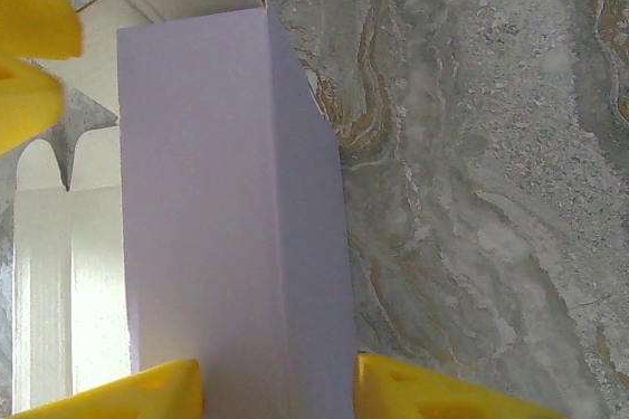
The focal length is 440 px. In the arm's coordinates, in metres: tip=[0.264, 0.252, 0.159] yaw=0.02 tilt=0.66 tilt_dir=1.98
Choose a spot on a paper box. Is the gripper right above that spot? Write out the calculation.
Paper box: pixel (238, 276)
Going straight down, the gripper lands at: (277, 377)
Error right in the picture ~ -0.007 m
Error up in the picture ~ 0.022 m
Picture right, in the arm's axes = (cos(yaw), sin(yaw)) = (cos(0.02), sin(0.02)) = (1.000, 0.020)
Picture up, in the arm's axes = (-sin(yaw), cos(yaw)) = (-0.020, 1.000)
Move = error right * picture right + error up * picture up = -0.007 * (1.000, 0.020) + 0.022 * (-0.020, 1.000) = (-0.007, 0.022) m
New position = tip + move = (0.264, 0.252) + (-0.007, 0.022) = (0.257, 0.274) m
Distance to move = sqrt((-0.007)**2 + 0.022**2) = 0.023 m
Lined up (within 0.02 m)? 0.023 >= 0.02, so no
